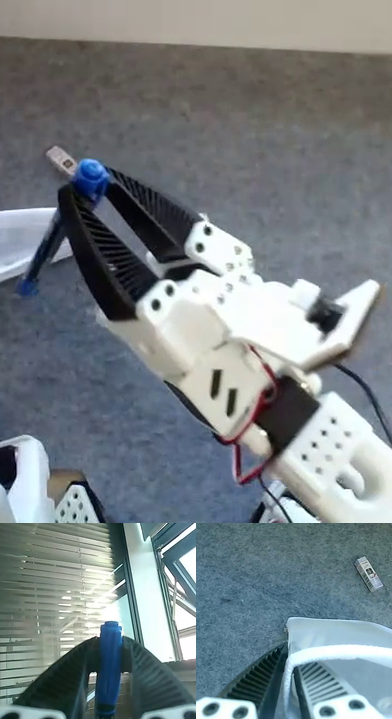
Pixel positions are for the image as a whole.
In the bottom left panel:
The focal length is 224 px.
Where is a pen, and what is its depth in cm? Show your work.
Pixel: (109, 665)
Endpoints: (99, 669), (121, 671)
Apparent span = √((121 − 99)² + (671 − 669)²) = 22 px
Actual span ≈ 1.2 cm
Depth = focal length × actual span ÷ apparent span = 224 × 1.2 ÷ 22 = 12.2 cm
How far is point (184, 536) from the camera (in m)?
0.91
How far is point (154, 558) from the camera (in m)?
1.02
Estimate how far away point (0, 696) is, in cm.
60.5
